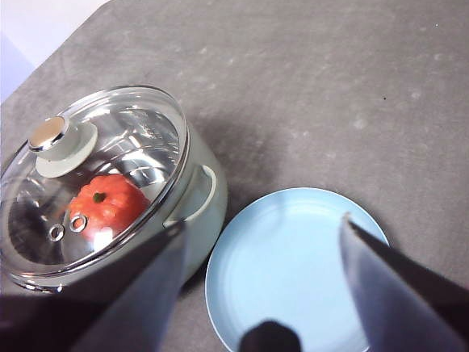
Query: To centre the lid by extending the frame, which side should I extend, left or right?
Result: left
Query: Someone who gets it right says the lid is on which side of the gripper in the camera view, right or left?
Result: left
